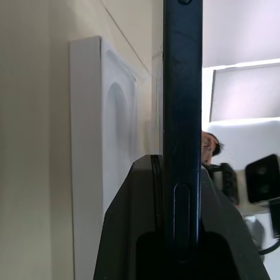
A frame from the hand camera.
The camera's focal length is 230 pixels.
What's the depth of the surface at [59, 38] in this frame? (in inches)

5.6 inches

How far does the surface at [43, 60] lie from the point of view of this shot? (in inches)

4.9 inches

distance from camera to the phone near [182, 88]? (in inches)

2.3 inches

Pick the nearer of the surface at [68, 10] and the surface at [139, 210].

the surface at [139, 210]

